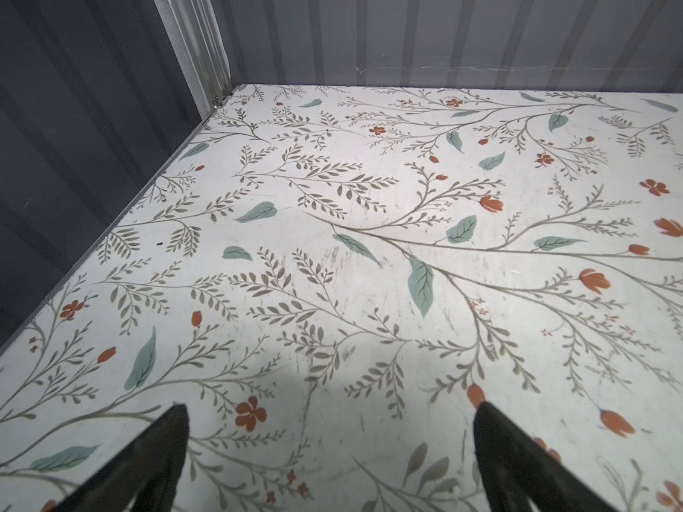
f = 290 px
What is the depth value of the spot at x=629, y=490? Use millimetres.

117 mm

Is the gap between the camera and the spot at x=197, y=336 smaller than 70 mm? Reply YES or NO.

NO

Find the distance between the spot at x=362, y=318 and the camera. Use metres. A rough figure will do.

0.16 m

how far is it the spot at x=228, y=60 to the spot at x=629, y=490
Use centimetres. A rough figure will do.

52 cm

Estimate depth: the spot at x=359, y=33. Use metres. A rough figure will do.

0.35 m

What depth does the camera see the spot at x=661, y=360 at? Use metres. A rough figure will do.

0.15 m

